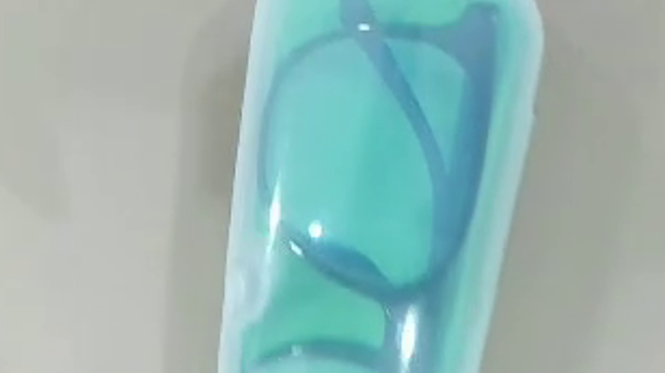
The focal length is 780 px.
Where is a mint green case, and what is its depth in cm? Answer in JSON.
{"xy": [376, 318], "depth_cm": 18.6}
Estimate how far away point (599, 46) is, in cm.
18.1
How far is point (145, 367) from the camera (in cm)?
19.3
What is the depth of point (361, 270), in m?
0.182
